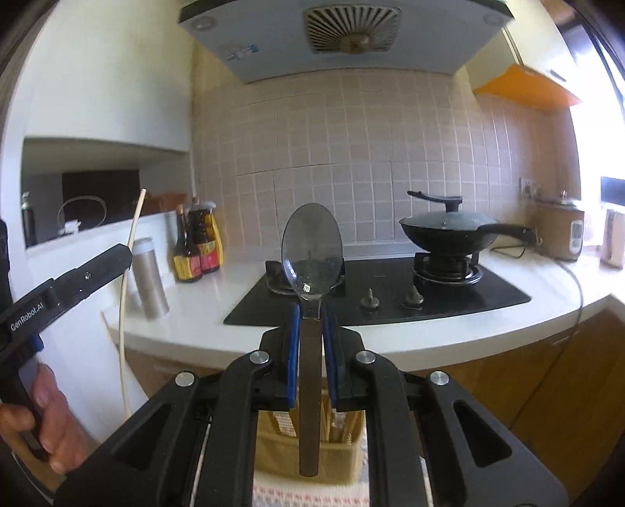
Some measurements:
Need to know how much deeper the spot at (x=234, y=284) is than the spot at (x=116, y=326).
27.0 centimetres
From where the camera is, is the spot at (x=293, y=160) the more distant one compared to the spot at (x=343, y=353)?
yes
Please give distance of the spot at (x=128, y=357) from the spot at (x=234, y=284).
41.3 centimetres
Between the spot at (x=479, y=201) and the spot at (x=128, y=357), which is further from where the shot was taken?
the spot at (x=479, y=201)
What is the depth value of the spot at (x=385, y=452)?
4.1 centimetres
So how far is the spot at (x=293, y=160) from the spot at (x=116, y=326)?
81.5 centimetres
